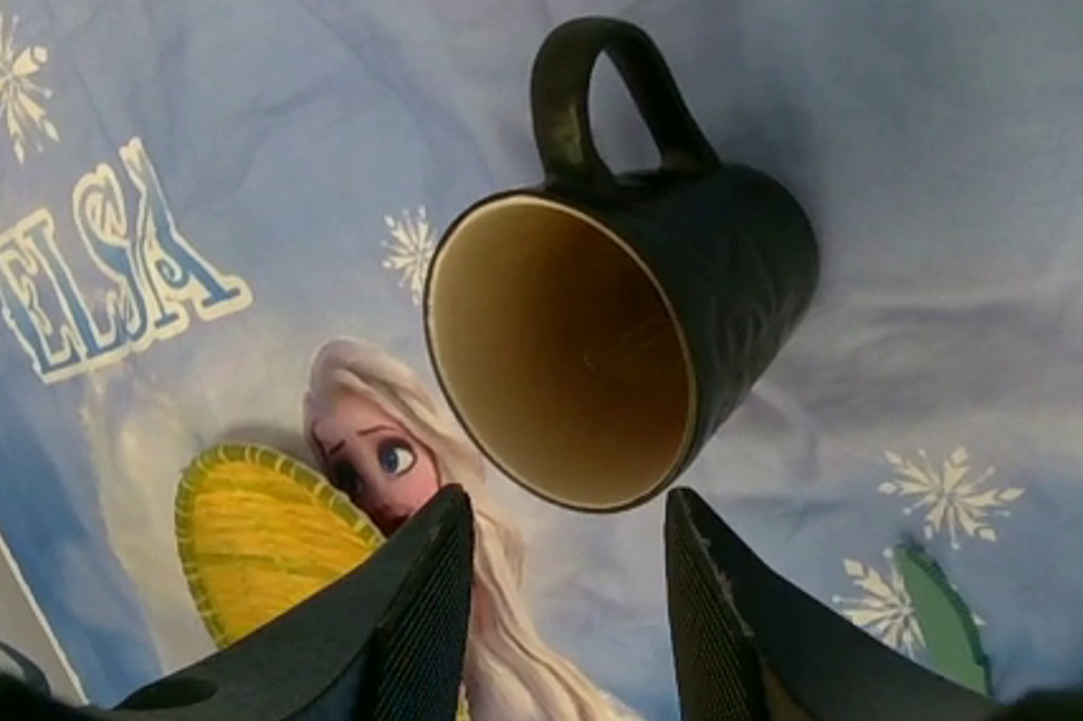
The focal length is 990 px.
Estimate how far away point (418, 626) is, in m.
0.094
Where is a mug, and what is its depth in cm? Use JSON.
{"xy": [606, 312], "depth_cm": 25.0}
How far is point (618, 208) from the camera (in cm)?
18.5
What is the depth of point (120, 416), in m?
0.490
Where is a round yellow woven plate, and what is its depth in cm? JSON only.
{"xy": [266, 532], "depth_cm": 43.5}
